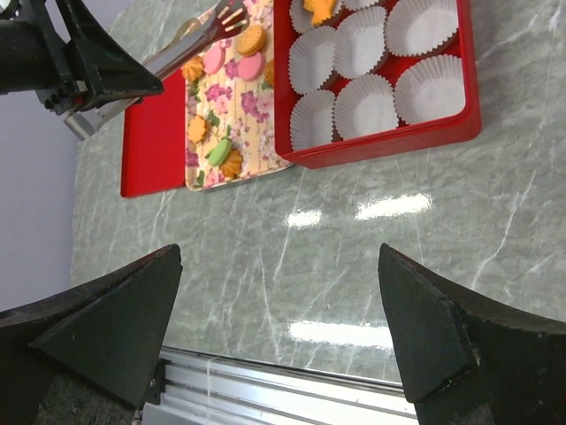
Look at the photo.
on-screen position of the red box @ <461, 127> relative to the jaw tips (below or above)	above
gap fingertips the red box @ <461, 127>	23.2 cm
